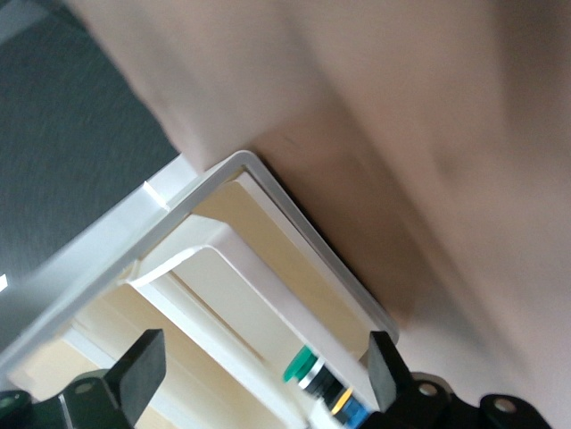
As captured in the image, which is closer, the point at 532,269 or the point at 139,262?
the point at 532,269

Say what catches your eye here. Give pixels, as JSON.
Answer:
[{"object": "green cap", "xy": [302, 364]}]

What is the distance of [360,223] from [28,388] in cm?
31.5

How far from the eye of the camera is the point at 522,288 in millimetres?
170

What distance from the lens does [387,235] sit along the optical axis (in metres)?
0.246

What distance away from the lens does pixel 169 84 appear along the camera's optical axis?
39.9 cm

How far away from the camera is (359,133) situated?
183 mm

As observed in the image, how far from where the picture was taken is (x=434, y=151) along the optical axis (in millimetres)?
149

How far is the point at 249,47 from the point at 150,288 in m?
0.216

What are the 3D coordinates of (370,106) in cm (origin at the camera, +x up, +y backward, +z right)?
(5.2, -16.0, 3.8)

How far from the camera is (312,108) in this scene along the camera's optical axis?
20.0cm

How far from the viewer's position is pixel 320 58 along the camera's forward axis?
16.2 cm

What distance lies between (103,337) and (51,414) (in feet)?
0.826

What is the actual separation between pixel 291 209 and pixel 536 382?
0.233 m

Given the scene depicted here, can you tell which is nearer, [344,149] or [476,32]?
[476,32]

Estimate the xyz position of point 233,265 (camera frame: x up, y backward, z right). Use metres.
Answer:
(-0.030, -0.217, -0.034)

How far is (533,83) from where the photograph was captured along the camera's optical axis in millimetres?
99

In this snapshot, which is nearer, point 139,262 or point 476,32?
point 476,32
